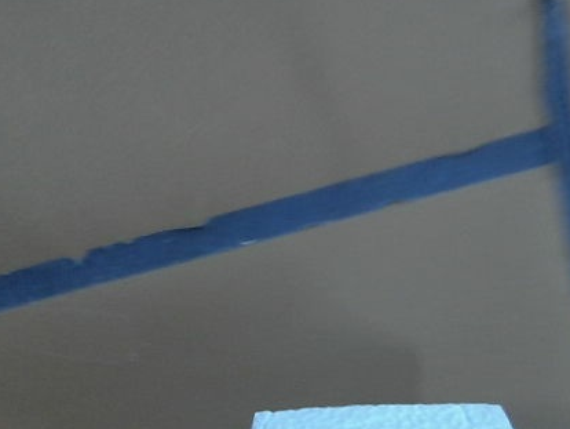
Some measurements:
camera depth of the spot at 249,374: 17.7 centimetres
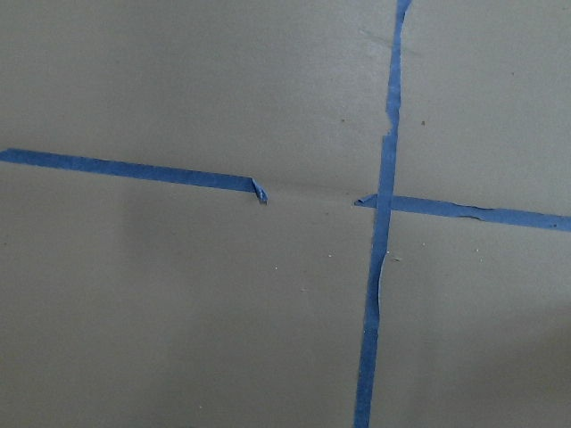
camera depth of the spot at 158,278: 26.9 centimetres
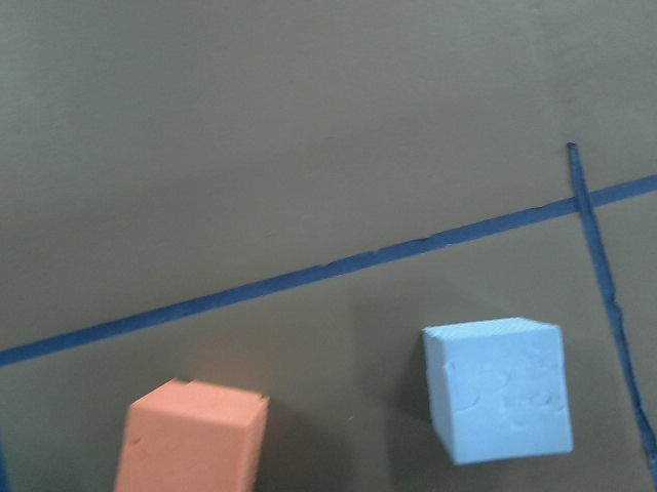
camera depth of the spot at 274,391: 27.0 centimetres
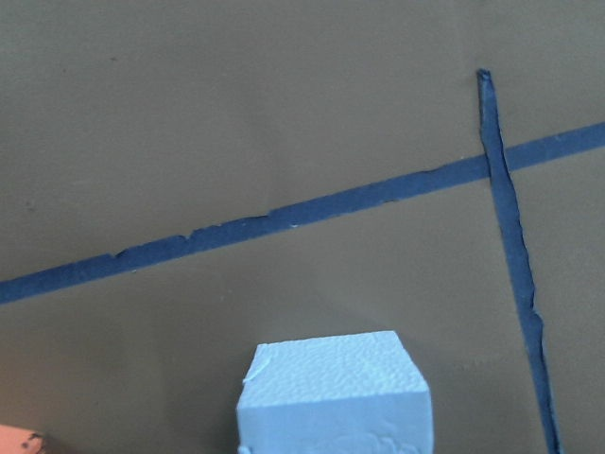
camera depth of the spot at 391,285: 18.7 centimetres
